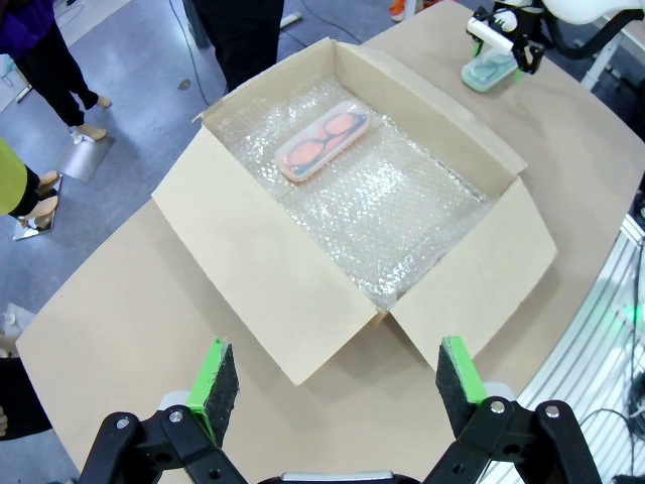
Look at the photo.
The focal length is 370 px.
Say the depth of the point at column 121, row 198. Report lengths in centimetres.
About 161 centimetres.
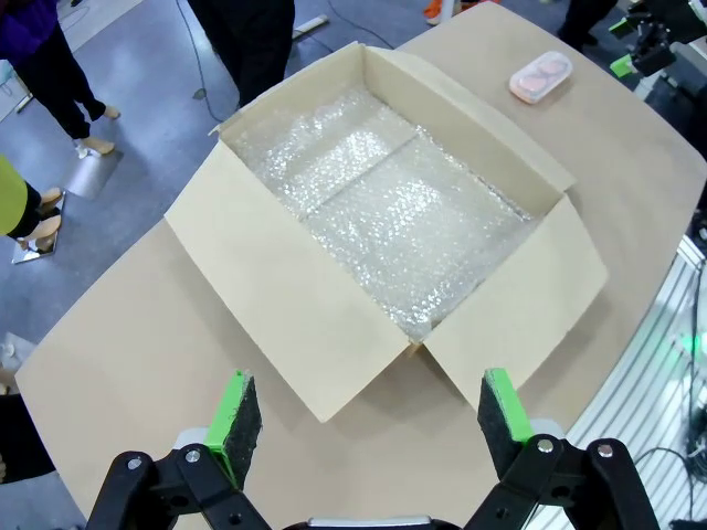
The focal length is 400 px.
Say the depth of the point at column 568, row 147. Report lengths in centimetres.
About 57 centimetres.
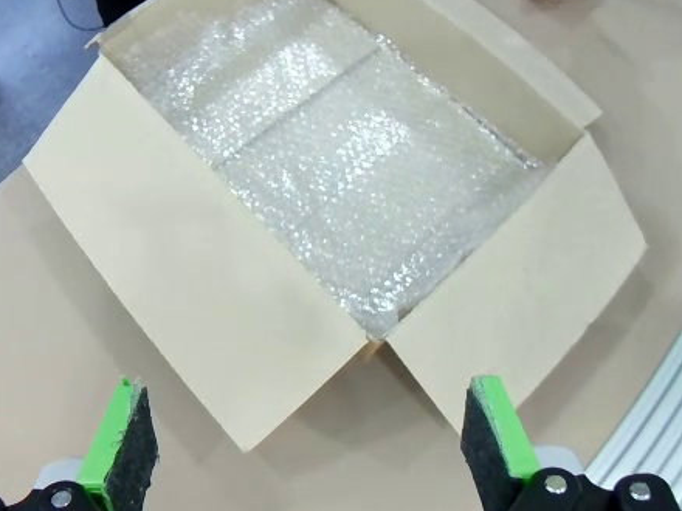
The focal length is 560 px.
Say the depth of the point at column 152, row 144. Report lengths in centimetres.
About 43 centimetres.
